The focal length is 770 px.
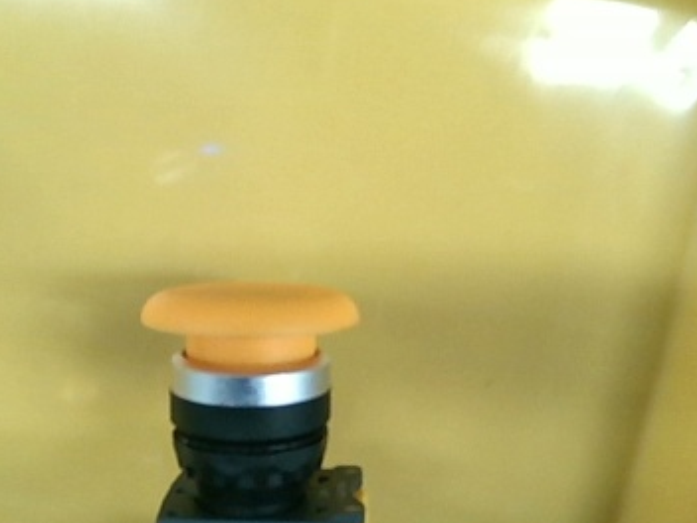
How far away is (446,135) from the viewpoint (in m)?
0.18

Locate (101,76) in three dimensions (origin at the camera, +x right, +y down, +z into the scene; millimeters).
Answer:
(-54, -40, 166)

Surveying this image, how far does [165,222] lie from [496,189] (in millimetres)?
77

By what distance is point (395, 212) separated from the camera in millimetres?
181

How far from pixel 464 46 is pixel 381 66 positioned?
0.063ft

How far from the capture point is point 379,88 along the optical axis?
0.17 meters

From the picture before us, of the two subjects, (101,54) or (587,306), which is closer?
(101,54)

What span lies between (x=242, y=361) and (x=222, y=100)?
6.6cm

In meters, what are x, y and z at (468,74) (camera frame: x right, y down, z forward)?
(0.027, -0.042, 0.177)

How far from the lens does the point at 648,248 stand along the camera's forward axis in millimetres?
192

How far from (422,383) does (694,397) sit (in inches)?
2.61

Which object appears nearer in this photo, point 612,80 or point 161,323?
point 161,323

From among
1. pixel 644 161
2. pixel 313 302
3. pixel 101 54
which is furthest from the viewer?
pixel 644 161

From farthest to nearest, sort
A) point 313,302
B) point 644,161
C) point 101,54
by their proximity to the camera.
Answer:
1. point 644,161
2. point 101,54
3. point 313,302

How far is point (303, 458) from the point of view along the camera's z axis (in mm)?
137

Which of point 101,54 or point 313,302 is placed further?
point 101,54

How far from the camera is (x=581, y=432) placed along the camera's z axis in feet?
0.65

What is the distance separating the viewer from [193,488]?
0.456 ft

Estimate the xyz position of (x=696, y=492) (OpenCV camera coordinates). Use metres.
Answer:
(0.084, 0.056, 0.186)

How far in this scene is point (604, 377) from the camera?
19.7 cm

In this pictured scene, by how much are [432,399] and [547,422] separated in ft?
0.10

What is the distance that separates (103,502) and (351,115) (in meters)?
0.11

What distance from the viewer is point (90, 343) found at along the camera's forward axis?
0.18m
